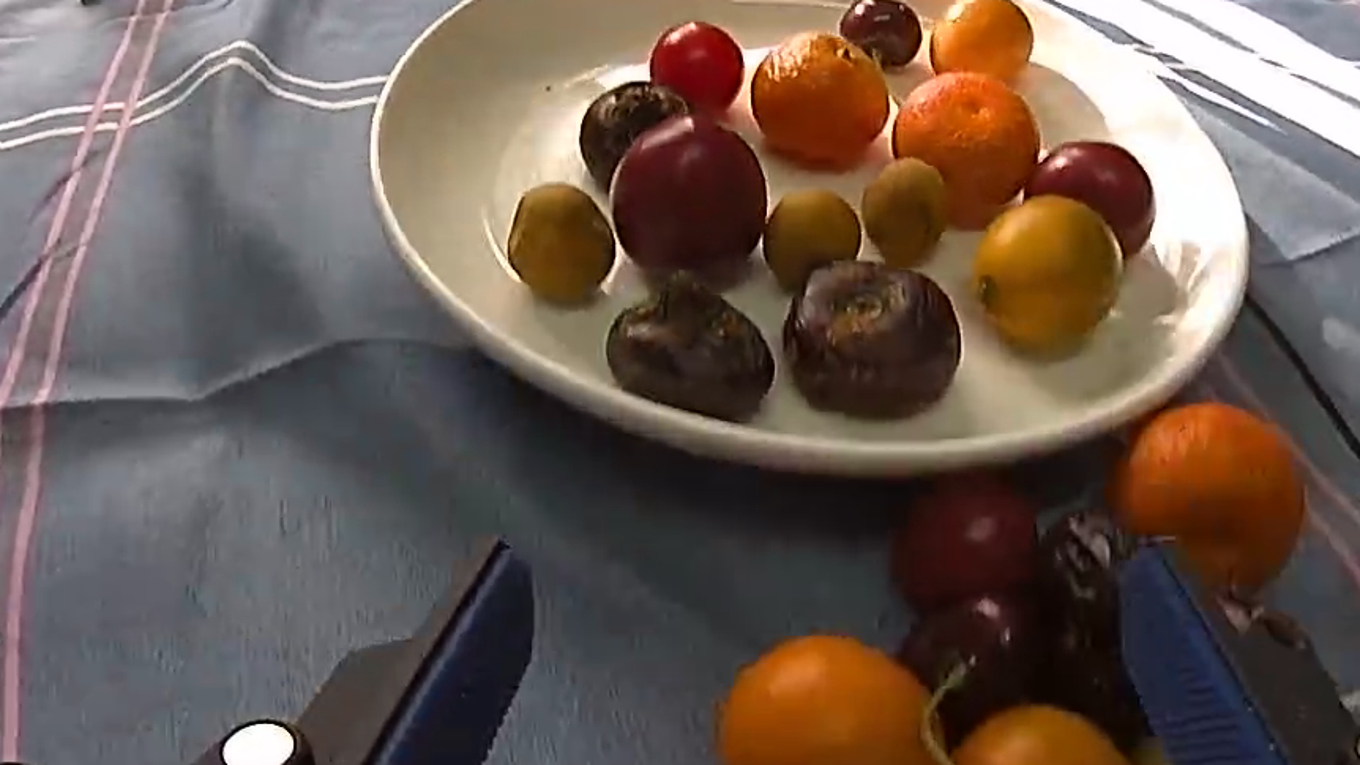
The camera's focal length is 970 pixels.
Which side edge of the image is the small yellow fruit at (1049, 265) not nearer to than the red fruit at (690, 188), left or right? Return JSON.
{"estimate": "left"}
Suppose the wrist-camera picture is spun 180 degrees. Of the red fruit at (690, 188) or the dark wrinkled fruit at (690, 350), which ends up closer to the image's top? Return JSON.
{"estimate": "the dark wrinkled fruit"}
Which way, right or left in the camera view, would the red fruit at (690, 188) need to slide to close the horizontal gap with the small yellow fruit at (1049, 265)? Return JSON.
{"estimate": "right"}
